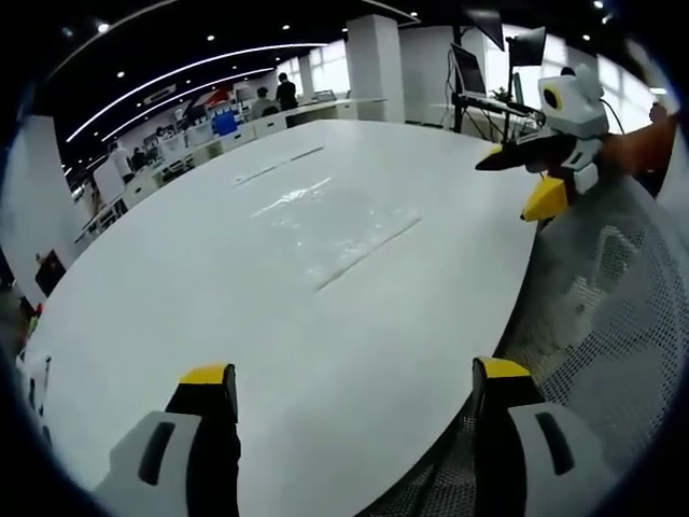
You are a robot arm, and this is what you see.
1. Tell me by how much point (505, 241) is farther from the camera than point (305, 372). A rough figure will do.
roughly 8 cm
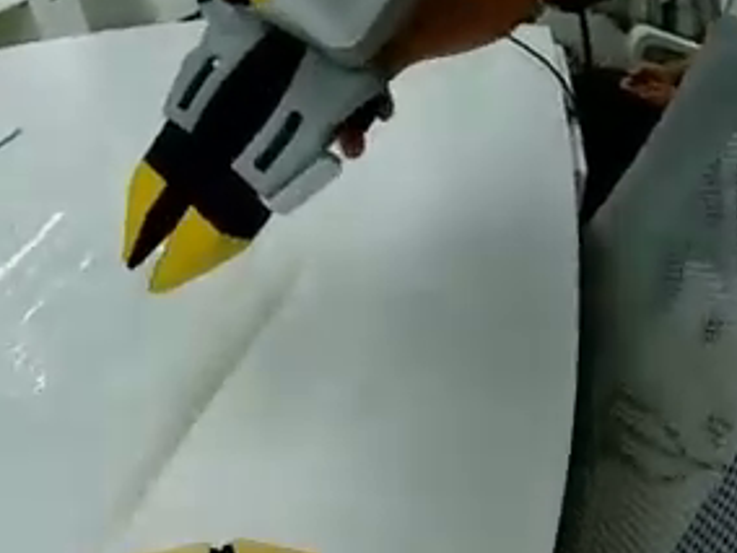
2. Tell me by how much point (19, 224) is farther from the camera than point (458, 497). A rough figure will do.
roughly 16 cm
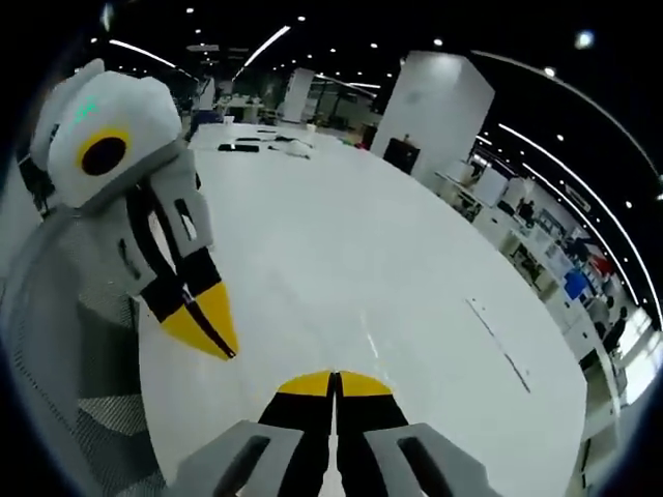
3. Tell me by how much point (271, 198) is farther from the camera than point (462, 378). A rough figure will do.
roughly 21 cm
